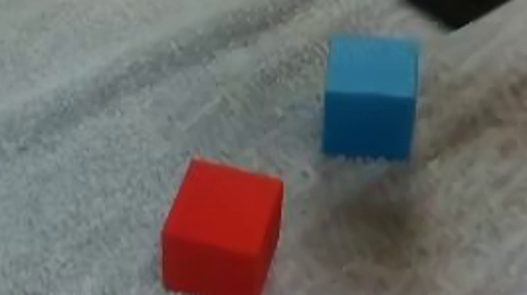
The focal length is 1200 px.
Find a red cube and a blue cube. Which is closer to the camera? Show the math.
Red cube: at (224, 232), depth ~ 45.3 cm
Blue cube: at (373, 96), depth ~ 50.6 cm
Comparison: 45.3 < 50.6
Answer: red cube
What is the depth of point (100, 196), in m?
0.513
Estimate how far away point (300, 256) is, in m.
0.483
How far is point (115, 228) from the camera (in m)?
0.499
